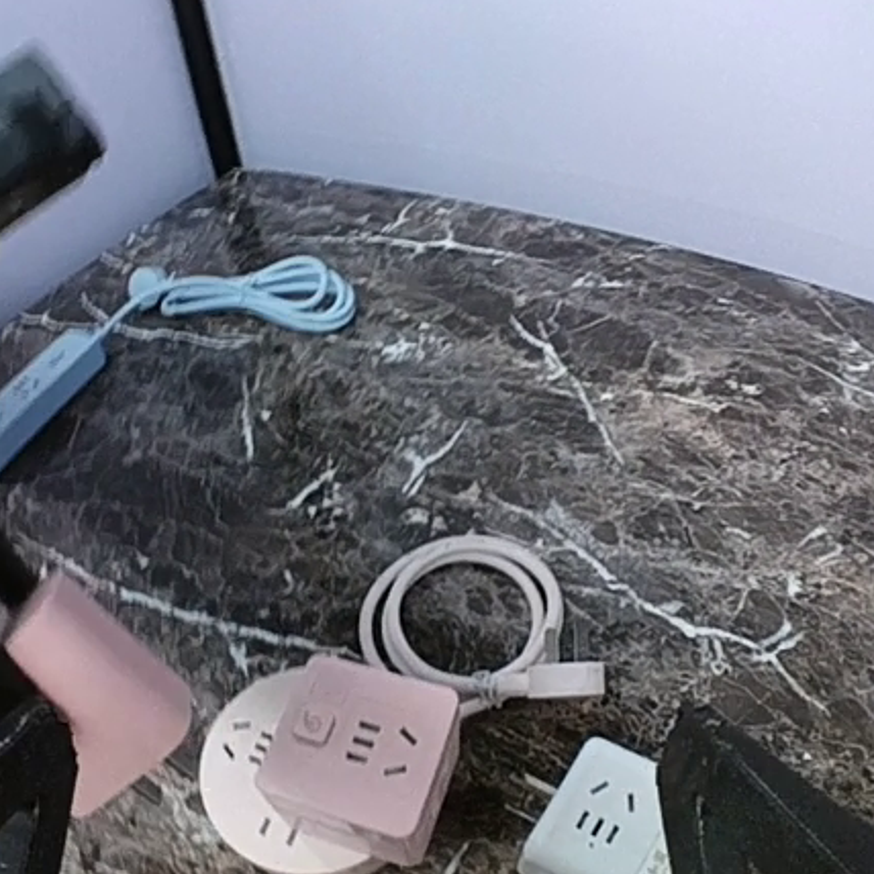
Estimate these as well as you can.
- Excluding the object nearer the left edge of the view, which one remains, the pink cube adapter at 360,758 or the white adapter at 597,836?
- the white adapter
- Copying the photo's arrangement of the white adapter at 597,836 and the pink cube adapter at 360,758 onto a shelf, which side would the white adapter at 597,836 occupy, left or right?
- right
